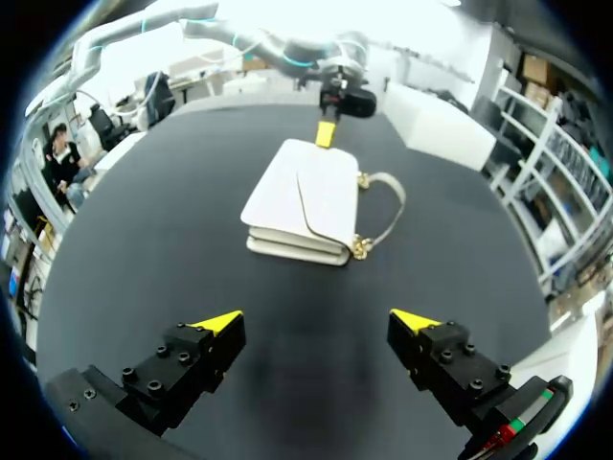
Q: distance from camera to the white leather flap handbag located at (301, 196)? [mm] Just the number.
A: 244
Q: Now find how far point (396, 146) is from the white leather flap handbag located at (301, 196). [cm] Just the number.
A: 41.2
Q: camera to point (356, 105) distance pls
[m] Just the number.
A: 0.339
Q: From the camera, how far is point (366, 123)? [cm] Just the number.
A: 58.7
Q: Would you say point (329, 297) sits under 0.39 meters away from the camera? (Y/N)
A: Y
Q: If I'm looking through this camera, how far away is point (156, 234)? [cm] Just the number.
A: 26.1
